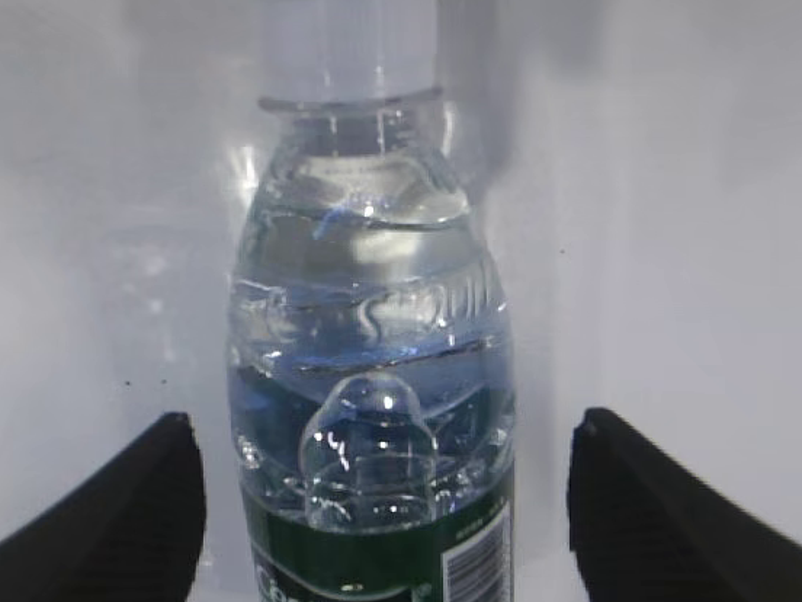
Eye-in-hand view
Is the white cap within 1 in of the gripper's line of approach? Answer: No.
